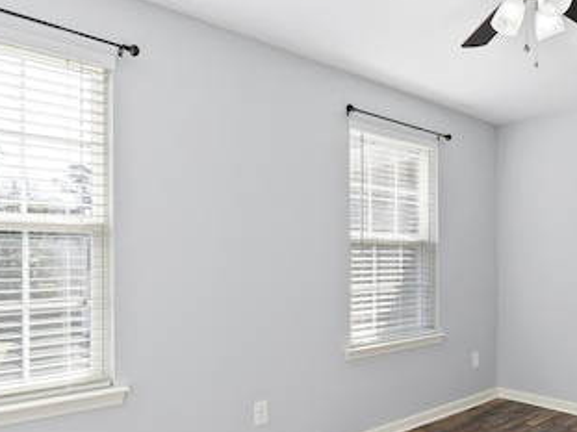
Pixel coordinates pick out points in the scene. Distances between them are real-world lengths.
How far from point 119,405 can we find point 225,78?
1.71 m

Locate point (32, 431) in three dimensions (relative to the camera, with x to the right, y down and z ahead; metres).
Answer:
(-1.02, 0.90, 2.28)

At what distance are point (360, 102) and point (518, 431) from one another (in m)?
2.57

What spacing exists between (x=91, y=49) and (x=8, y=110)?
440 millimetres

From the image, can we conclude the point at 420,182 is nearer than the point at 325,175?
No

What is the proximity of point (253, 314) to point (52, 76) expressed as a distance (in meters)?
1.43

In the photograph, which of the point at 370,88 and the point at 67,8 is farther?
the point at 370,88

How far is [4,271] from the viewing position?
232 cm

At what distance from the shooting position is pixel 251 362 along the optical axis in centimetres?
284

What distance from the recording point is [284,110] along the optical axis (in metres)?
3.10

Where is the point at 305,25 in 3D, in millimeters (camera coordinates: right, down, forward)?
(116, -992, 2808)

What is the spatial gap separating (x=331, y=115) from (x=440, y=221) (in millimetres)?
1262

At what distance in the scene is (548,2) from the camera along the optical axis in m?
1.71

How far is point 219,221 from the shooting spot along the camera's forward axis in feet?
9.21

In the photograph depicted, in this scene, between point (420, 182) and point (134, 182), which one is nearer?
point (134, 182)

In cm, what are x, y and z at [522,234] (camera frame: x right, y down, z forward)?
(202, 15, 410)

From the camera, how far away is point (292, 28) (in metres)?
2.86

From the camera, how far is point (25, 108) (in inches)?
94.7

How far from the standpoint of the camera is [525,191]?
4.10m

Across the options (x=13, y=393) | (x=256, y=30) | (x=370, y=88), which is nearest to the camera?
(x=13, y=393)

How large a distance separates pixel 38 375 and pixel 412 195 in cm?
258

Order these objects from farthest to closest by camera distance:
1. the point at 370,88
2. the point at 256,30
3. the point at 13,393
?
the point at 370,88
the point at 256,30
the point at 13,393

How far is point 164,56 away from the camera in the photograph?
273cm
